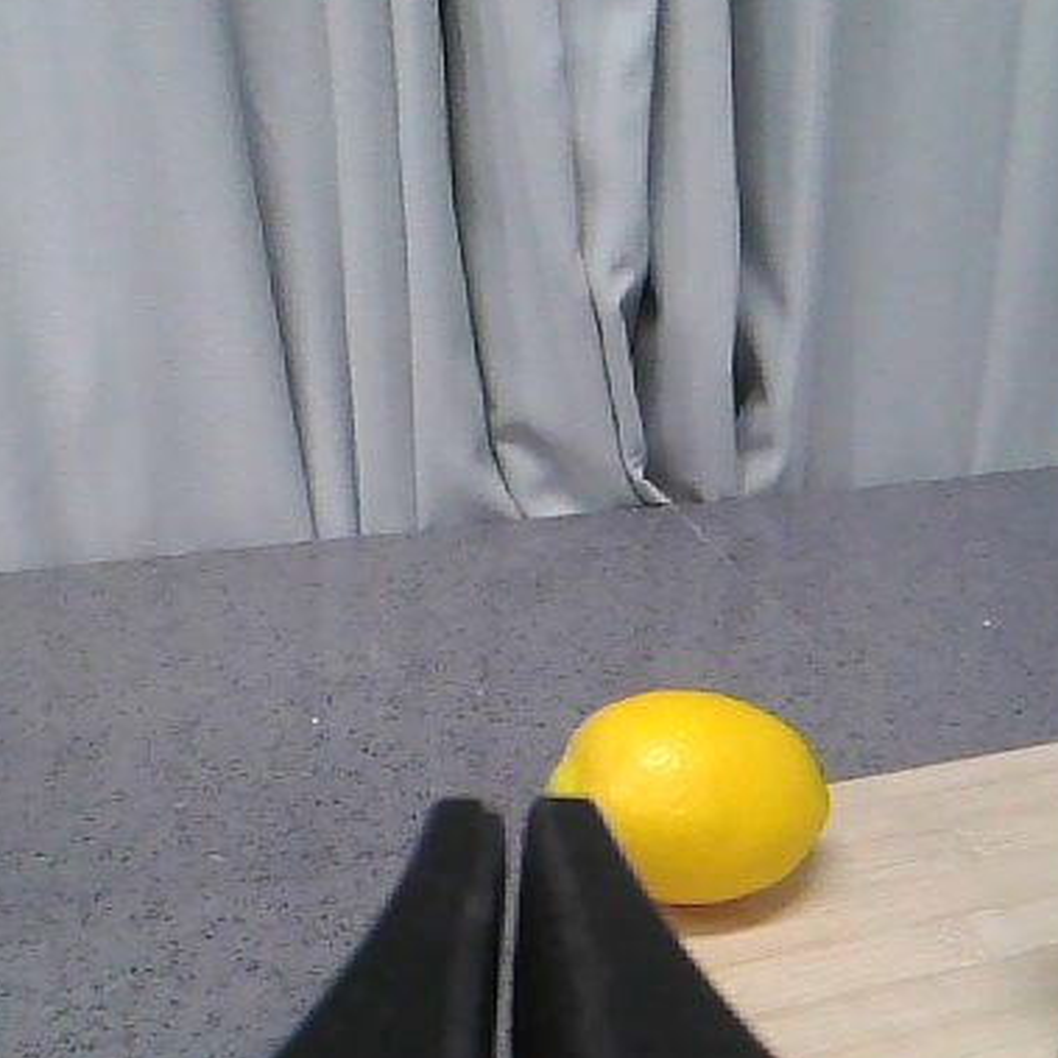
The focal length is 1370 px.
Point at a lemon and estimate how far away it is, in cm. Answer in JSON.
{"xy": [710, 785], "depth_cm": 39.7}
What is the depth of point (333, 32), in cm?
66.0
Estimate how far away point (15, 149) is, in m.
0.667
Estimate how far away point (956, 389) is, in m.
0.835
